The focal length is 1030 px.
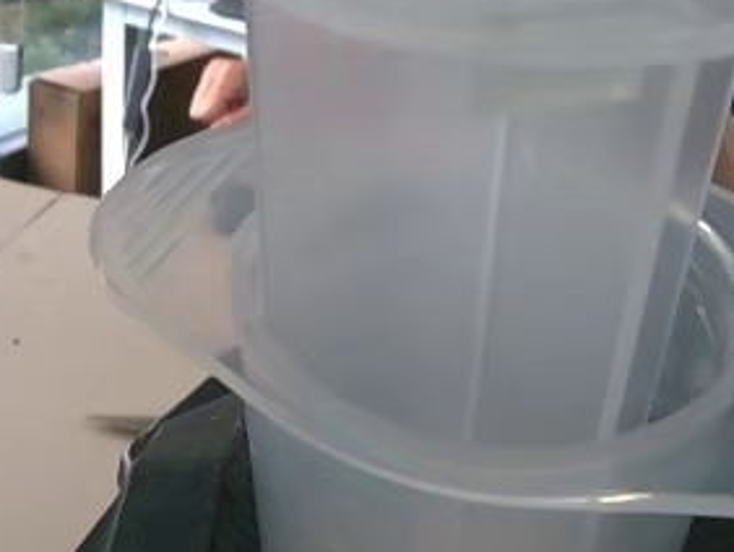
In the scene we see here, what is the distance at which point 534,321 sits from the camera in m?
0.065

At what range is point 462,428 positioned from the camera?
0.068 metres

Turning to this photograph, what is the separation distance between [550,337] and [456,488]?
0.011 meters

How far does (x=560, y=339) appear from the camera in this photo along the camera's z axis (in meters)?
0.066

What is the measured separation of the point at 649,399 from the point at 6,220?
49.4 cm

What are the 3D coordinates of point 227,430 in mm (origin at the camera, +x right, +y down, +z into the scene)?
(-11, 13, 82)

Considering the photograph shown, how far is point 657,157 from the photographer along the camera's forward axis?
0.207ft

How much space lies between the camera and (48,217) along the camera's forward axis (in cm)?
53.1

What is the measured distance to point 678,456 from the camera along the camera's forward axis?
0.067 meters

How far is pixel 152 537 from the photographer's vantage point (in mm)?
69

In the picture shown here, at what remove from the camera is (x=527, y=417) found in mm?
68

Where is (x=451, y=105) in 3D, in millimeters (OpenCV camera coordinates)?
(5, -10, 62)

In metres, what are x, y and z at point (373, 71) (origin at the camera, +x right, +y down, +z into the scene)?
(0.000, -0.012, 0.063)

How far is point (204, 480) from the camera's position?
75 mm
